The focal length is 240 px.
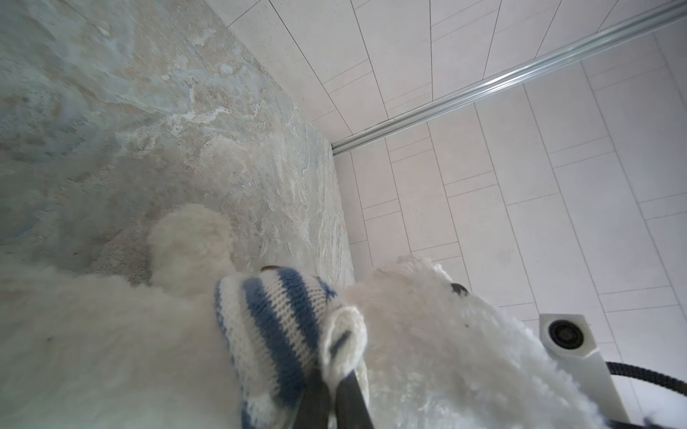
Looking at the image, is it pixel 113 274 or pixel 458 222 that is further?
pixel 458 222

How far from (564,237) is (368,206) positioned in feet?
1.661

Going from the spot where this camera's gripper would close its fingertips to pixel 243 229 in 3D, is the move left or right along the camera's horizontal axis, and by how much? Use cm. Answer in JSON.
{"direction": "left", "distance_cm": 11.7}

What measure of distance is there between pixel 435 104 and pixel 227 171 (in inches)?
26.15

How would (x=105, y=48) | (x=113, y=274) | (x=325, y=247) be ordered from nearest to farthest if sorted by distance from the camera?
(x=113, y=274), (x=105, y=48), (x=325, y=247)

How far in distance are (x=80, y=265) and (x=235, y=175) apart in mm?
193

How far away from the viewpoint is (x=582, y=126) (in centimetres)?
59.6

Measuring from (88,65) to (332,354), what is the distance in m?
0.285

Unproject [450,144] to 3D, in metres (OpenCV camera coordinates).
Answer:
(0.357, -0.235, 0.716)

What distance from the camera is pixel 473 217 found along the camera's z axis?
0.675 metres

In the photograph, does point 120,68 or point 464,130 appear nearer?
point 120,68

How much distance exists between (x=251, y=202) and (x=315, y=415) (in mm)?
318

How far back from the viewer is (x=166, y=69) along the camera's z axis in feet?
0.875

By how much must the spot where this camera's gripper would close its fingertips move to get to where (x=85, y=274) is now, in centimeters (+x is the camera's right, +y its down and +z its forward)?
(-17.0, -2.1, 7.2)

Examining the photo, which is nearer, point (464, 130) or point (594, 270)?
point (594, 270)

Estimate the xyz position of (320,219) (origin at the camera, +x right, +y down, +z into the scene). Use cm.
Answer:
(-2.8, -1.9, 56.7)

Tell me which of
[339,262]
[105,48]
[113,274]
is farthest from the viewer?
[339,262]

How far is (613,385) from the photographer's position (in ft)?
0.589

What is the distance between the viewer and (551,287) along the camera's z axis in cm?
59.2

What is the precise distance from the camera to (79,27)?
19.8 cm

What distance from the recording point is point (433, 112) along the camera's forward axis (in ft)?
2.387

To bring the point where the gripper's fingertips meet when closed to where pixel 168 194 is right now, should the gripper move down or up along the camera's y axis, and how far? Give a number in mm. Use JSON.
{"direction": "up", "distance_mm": 83}

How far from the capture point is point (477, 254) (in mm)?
663

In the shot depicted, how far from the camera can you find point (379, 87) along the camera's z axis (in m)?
0.632

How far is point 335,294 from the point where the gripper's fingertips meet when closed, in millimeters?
26

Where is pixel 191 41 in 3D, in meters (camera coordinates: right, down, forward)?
(-0.182, -0.229, 0.313)

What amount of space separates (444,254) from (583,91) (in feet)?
1.661
